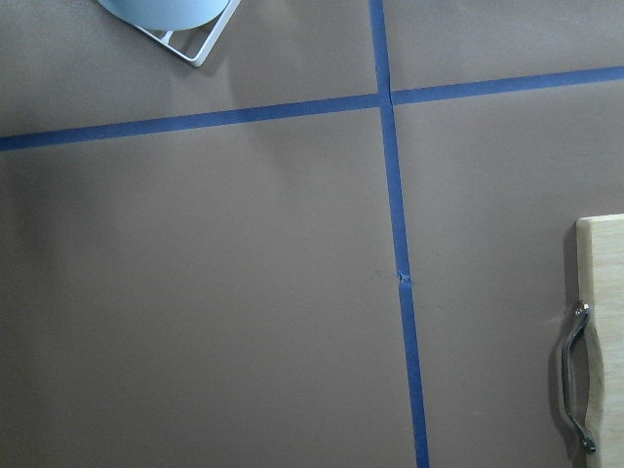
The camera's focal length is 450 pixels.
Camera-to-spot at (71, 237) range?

0.332m.

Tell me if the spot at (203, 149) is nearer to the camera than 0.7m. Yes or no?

Yes.

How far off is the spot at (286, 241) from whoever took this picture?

0.336m.

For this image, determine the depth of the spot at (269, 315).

0.340m.

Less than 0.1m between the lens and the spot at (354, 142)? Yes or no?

No.

